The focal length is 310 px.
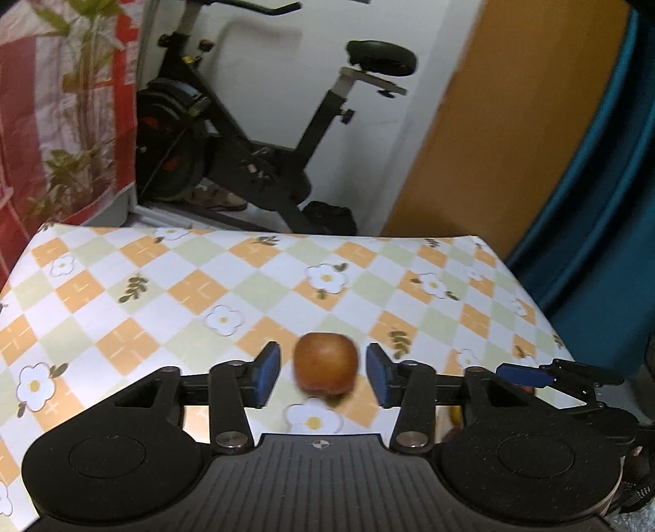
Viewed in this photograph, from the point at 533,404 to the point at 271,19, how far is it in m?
1.264

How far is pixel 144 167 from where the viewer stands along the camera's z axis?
38.14 inches

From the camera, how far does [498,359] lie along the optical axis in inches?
14.54

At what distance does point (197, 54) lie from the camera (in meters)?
0.731

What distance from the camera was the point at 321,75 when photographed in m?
0.945

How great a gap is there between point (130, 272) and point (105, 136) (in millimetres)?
679

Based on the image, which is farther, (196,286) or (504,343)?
(504,343)

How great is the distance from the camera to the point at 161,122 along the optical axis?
850 millimetres

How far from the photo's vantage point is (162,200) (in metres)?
1.075

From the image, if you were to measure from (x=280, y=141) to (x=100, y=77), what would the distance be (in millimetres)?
744

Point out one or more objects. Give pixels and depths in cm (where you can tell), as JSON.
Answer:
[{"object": "reddish-brown apple", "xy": [326, 364], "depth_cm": 24.9}, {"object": "teal curtain", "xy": [606, 205]}, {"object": "checked flower tablecloth", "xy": [205, 287], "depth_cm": 33.7}, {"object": "black exercise bike", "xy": [246, 156], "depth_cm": 73.8}, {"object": "wooden panel", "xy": [512, 123], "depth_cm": 44.5}]

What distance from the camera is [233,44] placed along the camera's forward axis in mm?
899

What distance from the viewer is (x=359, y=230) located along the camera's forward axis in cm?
126.8

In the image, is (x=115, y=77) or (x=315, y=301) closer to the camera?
(x=315, y=301)

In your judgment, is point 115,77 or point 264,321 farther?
point 115,77

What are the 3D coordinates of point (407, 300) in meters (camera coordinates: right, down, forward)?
(0.117, 0.033, 0.409)

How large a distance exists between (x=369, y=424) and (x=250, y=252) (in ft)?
0.850

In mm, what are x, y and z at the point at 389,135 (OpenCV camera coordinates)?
(257, -538, 1058)
